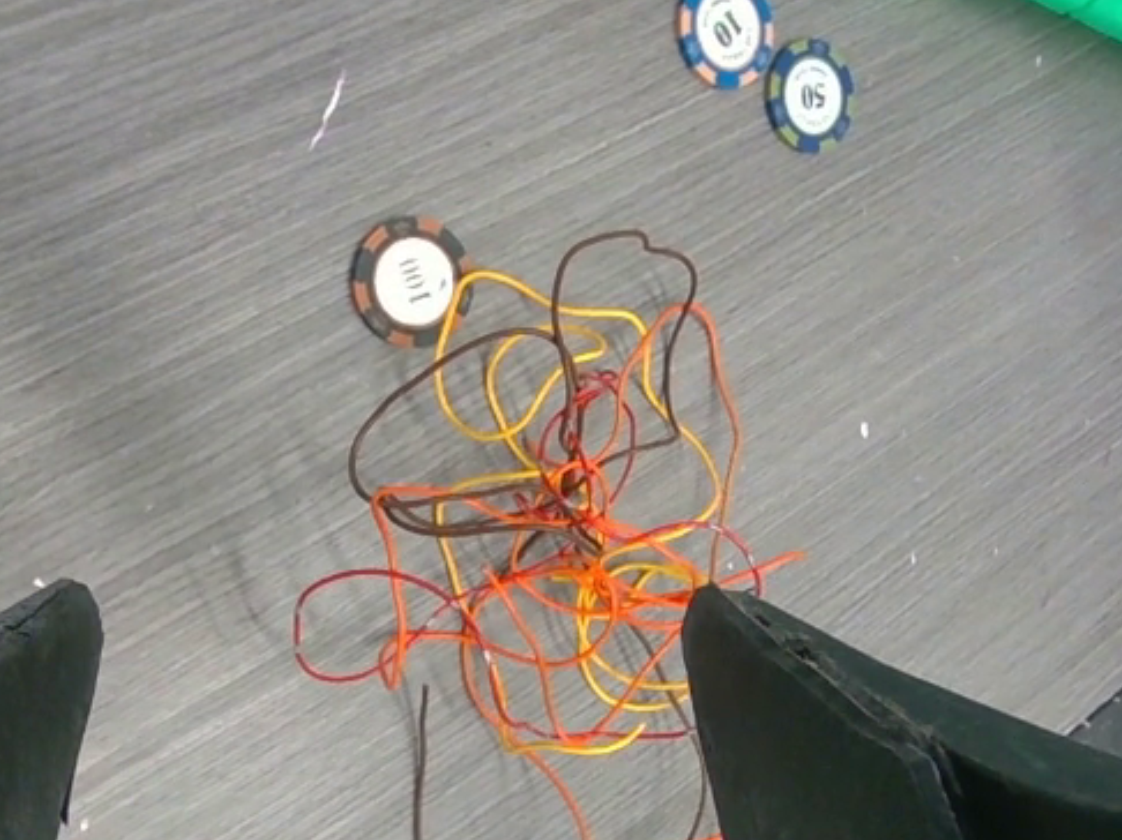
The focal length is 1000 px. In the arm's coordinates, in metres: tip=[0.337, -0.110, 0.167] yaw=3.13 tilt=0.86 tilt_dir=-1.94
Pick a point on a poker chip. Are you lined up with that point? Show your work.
Poker chip: pixel (728, 33)
Where the gripper would land if it went straight down: (207, 502)
Gap right in the picture ≈ 0.180 m
Gap up in the picture ≈ 0.158 m
Picture right, in the arm's axes = (cos(yaw), sin(yaw)) = (cos(3.13), sin(3.13)) = (-1.000, 0.012)
Picture up, in the arm's axes = (-sin(yaw), cos(yaw)) = (-0.012, -1.000)
Move = gap right * picture right + gap up * picture up = 0.180 * (-1.000, 0.012) + 0.158 * (-0.012, -1.000) = (-0.182, -0.156) m
Goal = tip + move = (0.337, -0.110) + (-0.182, -0.156) = (0.155, -0.266) m
Distance to move = sqrt((-0.182)^2 + (-0.156)^2) = 0.240 m
Lined up (within 0.02 m)? 0.240 >= 0.02, so no
